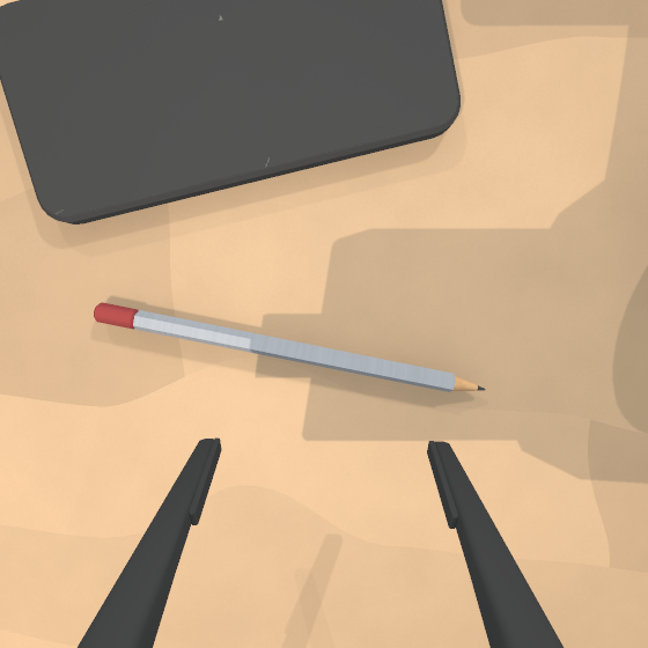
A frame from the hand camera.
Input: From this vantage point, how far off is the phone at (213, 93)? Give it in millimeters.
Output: 133
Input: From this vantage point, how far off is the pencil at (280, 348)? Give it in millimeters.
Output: 144
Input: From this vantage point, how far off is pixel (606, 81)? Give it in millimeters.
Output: 143
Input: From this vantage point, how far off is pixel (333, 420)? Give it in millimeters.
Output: 154
